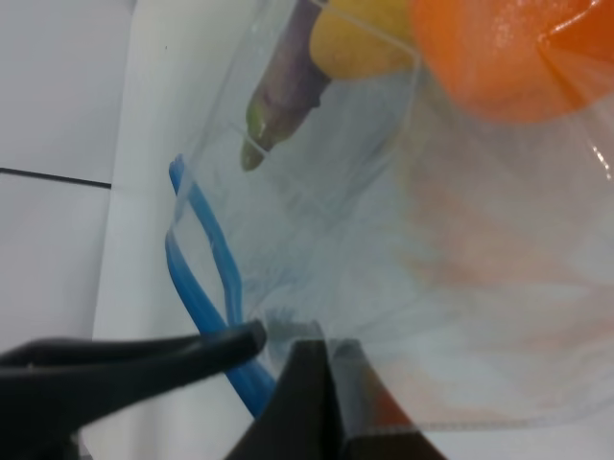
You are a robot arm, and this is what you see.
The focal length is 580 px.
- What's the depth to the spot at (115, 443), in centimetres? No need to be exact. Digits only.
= 61
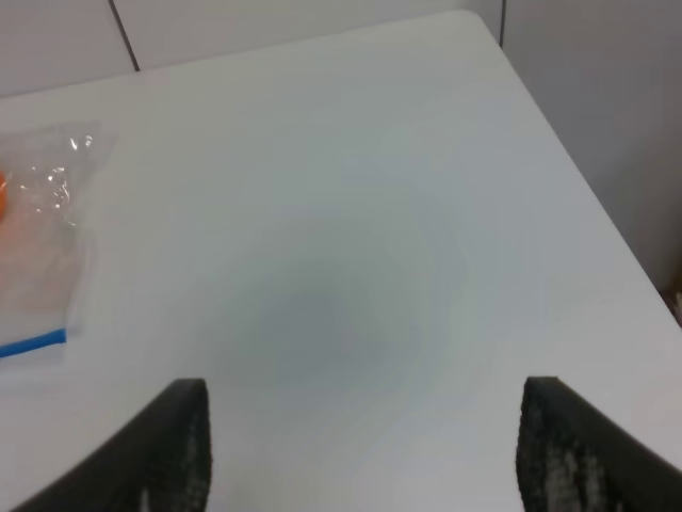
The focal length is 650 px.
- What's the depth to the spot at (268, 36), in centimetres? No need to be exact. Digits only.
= 66
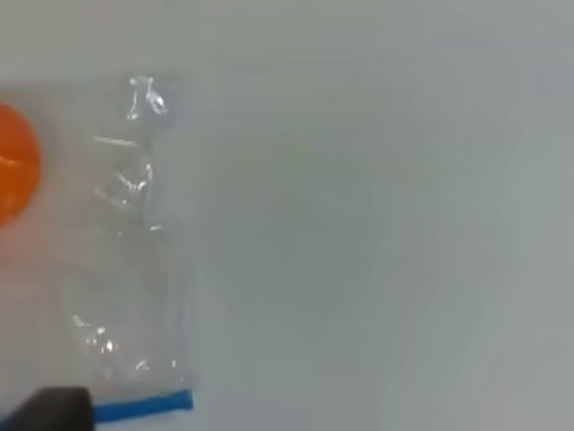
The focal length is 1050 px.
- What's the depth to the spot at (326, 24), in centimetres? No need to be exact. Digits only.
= 67
